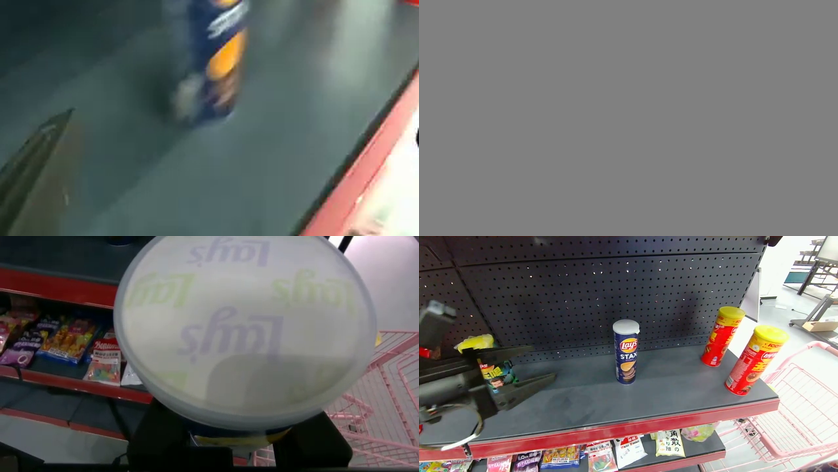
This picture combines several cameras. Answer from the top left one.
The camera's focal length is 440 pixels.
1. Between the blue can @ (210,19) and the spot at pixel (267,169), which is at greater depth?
Of the blue can @ (210,19) and the spot at pixel (267,169), the one farther from the camera is the spot at pixel (267,169).
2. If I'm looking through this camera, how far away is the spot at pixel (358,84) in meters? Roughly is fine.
The spot at pixel (358,84) appears at a camera distance of 0.47 m.
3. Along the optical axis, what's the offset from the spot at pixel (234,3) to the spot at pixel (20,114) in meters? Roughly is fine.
The camera's distance to the spot at pixel (20,114) is greater than its distance to the spot at pixel (234,3) by 0.11 m.
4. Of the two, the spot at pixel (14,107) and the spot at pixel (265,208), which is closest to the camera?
When the spot at pixel (14,107) and the spot at pixel (265,208) are compared by distance to the camera, the closer is the spot at pixel (265,208).
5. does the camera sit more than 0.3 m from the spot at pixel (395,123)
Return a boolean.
True
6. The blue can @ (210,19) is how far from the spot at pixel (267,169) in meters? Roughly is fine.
The direct distance between the spot at pixel (267,169) and the blue can @ (210,19) works out to 0.15 m.
